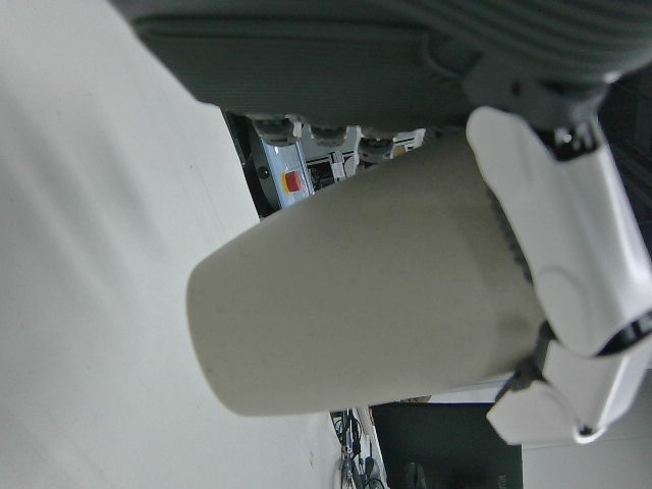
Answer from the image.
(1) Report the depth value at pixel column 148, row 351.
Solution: 30.6 cm
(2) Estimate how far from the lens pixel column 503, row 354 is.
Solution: 10.8 cm
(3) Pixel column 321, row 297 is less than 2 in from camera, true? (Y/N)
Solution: N
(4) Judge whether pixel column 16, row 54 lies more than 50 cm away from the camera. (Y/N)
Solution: N
